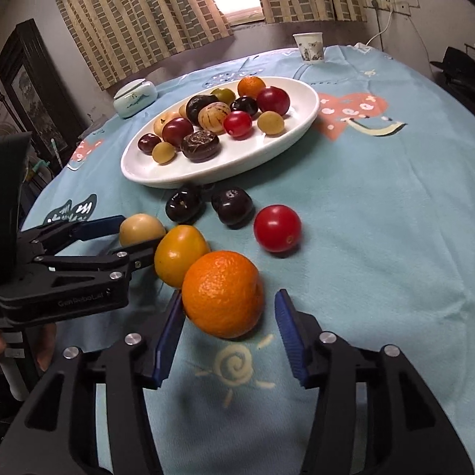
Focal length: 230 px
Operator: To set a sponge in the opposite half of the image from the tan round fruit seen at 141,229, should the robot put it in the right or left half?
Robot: right
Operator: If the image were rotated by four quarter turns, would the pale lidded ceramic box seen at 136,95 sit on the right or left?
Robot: left
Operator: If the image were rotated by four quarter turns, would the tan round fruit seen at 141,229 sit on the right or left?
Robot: left
